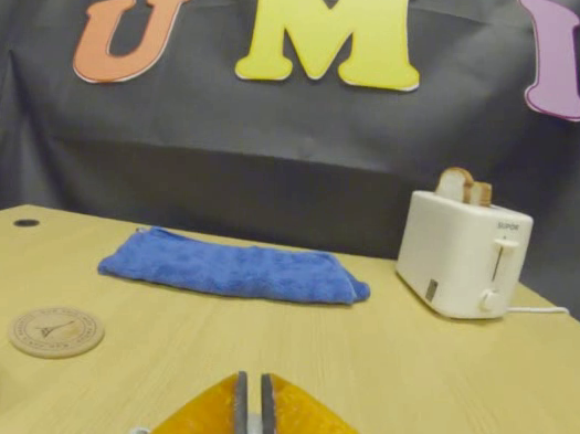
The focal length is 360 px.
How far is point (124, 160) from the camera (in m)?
0.82
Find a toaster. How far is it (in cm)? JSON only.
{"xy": [462, 251], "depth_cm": 40.2}
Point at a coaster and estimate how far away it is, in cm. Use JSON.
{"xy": [56, 331], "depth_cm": 28.5}
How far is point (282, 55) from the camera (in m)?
0.65
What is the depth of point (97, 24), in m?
0.78
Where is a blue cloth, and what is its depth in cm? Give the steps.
Position in the image: (234, 267)
Edges: (116, 251), (369, 289)
Apparent span = sqrt((369 - 116)**2 + (289 - 251)**2) = 256 px
Physical span ~ 35.4 cm
Distance from the camera = focal length * physical span / apparent span = 360 * 35.4 / 256 = 49.8 cm
